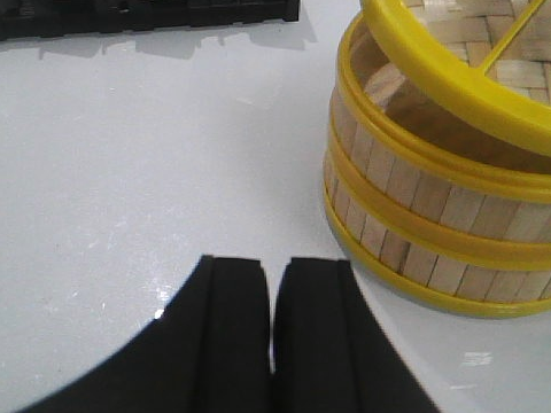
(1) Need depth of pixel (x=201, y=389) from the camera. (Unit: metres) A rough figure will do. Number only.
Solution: 0.08
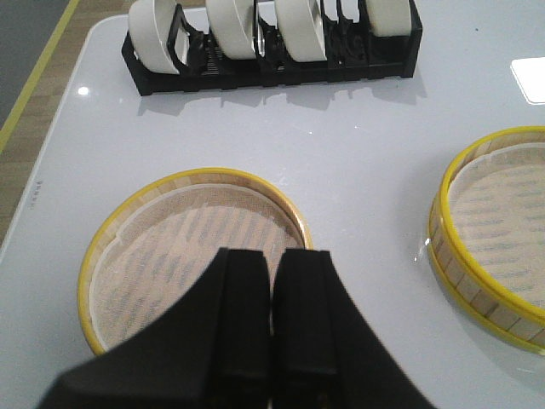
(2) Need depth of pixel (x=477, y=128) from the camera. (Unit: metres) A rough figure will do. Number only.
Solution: 0.53
